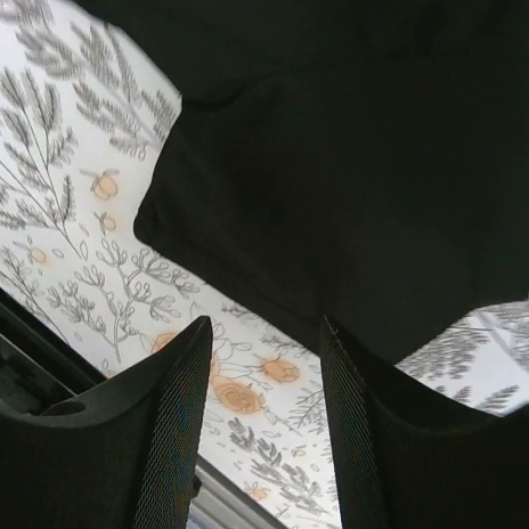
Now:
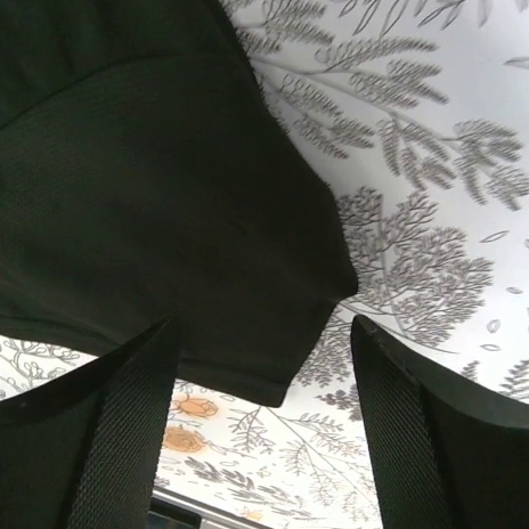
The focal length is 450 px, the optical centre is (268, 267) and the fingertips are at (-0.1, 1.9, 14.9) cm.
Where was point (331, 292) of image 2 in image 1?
[479, 296]
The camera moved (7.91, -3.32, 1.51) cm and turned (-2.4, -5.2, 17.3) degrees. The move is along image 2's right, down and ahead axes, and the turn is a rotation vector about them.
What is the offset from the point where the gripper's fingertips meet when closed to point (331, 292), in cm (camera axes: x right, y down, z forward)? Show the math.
Same point in image 1: (479, 296)
Lens distortion: small
Without the rotation = (479, 296) rotated by (2.4, 5.2, -17.3) degrees = (527, 205)
Disparity in x = 527 - 331 = 196 px
Pixels from centre = 527 - 268 = 259 px
Depth = (focal length * move right - pixels from centre * move ahead) / disparity = (450 * 7.91 - 259 * 1.51) / 196 = (3559.5 - 391.09) / 196 = 3168.41 / 196 = 16.2 cm
Right of the camera = (x - centre x) * depth / focal length = (331 - 268) * 16.2 / 450 = 2.3 cm
Down from the camera = (y - centre y) * depth / focal length = (292 - 267) * 16.2 / 450 = 0.9 cm
Offset = (right, down, depth) - fingertips = (2.3, 0.9, 16.2) - (-0.1, 1.9, 14.9) = (2.4, -1.0, 1.3) cm
If I closed now, would that point be between the fingertips? no
